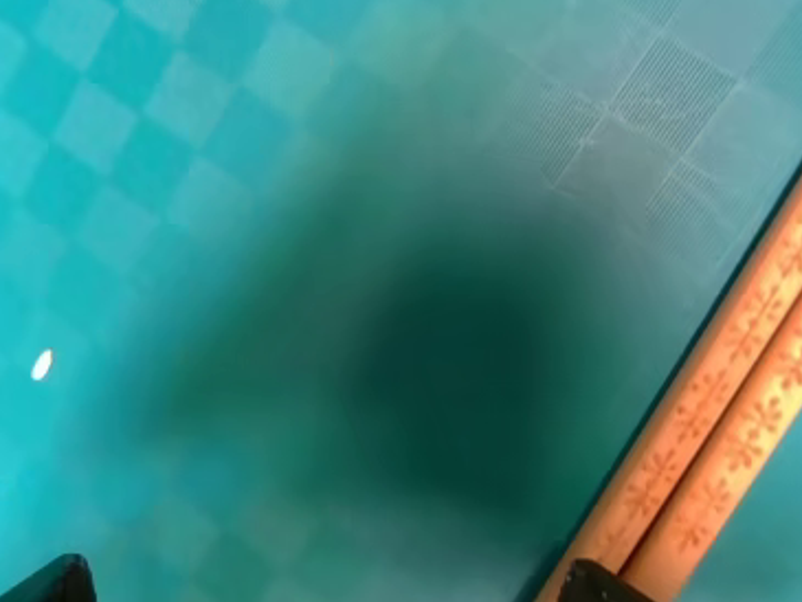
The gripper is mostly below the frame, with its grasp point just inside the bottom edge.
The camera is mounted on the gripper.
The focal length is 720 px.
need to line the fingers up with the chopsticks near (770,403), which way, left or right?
right
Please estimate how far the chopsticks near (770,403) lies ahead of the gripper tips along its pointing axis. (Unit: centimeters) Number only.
1.6
